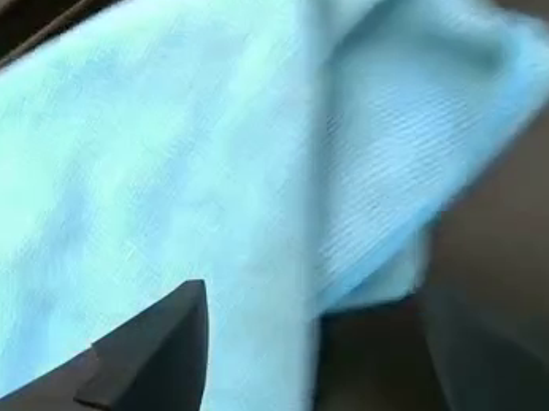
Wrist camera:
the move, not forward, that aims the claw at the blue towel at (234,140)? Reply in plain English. I'd say 2.0 cm to the left and 2.6 cm up.
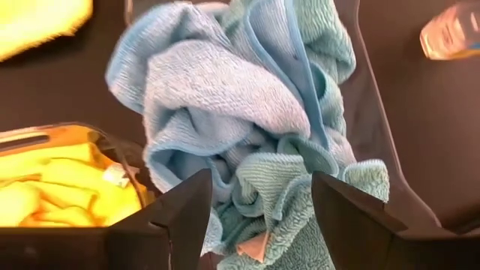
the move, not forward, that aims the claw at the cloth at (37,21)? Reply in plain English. I'd say 20.2 cm to the left and 7.8 cm up.
